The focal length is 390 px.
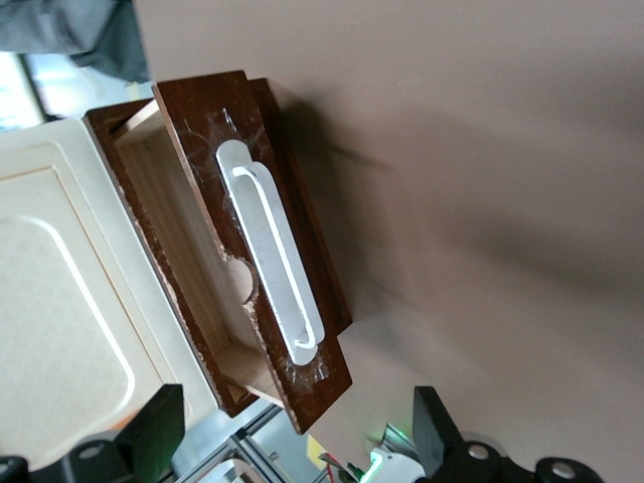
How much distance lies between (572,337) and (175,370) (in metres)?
0.40

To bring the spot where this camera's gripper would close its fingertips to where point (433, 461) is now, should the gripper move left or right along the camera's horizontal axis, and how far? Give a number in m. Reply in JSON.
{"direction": "right", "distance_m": 0.045}

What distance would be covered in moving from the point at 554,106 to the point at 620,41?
0.05m

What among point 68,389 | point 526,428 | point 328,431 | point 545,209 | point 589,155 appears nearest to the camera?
point 589,155

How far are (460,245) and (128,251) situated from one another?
337 millimetres

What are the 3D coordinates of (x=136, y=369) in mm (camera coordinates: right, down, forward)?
(-196, 128, 404)

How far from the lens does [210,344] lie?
0.46 metres

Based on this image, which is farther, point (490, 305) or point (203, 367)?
point (203, 367)

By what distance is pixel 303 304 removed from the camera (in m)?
0.34

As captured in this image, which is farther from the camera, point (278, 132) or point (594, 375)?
point (278, 132)

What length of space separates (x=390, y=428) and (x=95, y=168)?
560mm

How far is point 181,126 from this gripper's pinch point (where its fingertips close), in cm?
21.7

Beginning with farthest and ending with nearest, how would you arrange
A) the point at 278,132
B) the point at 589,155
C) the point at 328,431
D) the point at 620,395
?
the point at 328,431 → the point at 278,132 → the point at 620,395 → the point at 589,155

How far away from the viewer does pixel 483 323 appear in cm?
40.7

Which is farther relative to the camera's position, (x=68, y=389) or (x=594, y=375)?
(x=68, y=389)

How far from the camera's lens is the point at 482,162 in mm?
332

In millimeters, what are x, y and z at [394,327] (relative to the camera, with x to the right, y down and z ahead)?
(92, 106, 514)

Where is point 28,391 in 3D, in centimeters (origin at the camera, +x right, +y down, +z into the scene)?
(-26.6, 13.0, 34.9)

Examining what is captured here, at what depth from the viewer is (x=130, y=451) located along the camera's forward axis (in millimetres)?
109

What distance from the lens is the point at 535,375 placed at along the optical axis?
38.9cm

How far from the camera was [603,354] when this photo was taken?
330mm

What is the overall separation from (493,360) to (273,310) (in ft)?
0.82

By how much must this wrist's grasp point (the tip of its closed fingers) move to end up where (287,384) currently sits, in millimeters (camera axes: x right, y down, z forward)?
(-23, 75, 198)

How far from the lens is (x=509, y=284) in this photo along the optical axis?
36.5 centimetres

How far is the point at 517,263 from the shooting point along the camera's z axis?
349 millimetres

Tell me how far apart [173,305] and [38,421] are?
5.96 inches

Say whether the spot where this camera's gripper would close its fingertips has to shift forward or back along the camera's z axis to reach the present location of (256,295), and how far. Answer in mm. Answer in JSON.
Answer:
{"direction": "forward", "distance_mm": 174}
